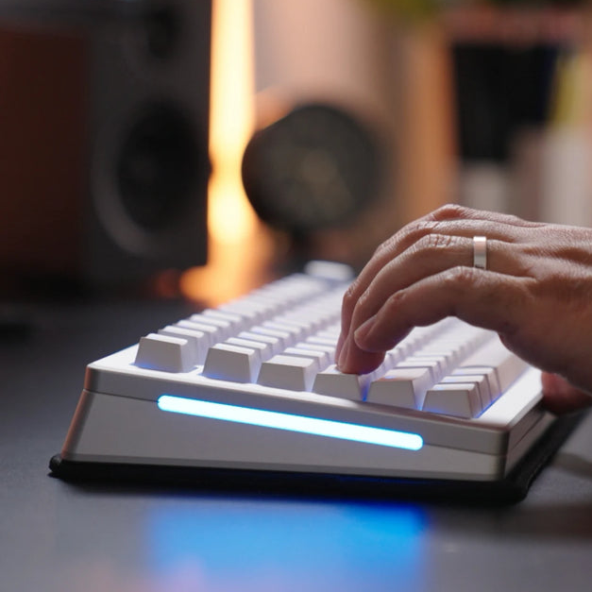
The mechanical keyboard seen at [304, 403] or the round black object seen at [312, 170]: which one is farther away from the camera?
The round black object

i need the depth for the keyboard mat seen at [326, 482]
Approximately 48.3 centimetres

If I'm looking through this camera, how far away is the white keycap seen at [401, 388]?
Approximately 49.1 centimetres

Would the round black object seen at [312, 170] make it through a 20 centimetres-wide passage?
Yep

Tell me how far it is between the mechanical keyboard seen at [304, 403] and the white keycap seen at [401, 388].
Approximately 3.1 centimetres

